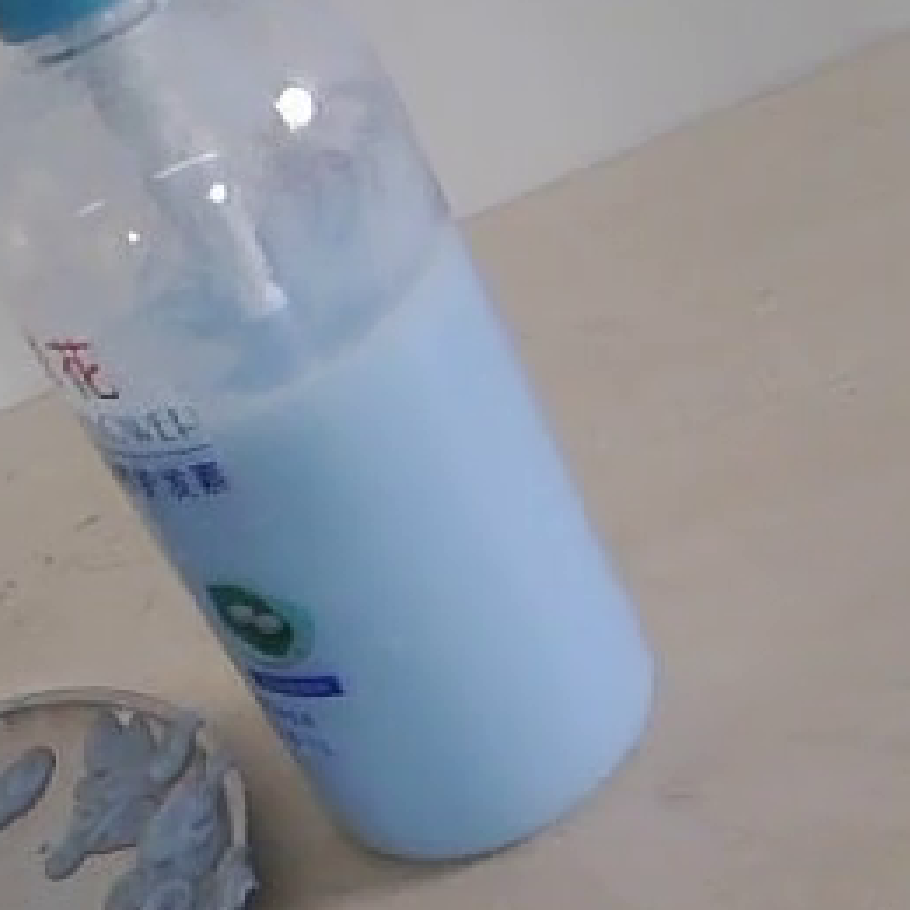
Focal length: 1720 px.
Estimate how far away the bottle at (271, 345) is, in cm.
29.5
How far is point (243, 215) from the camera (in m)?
0.265
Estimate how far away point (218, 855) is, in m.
0.415
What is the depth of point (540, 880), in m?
0.370
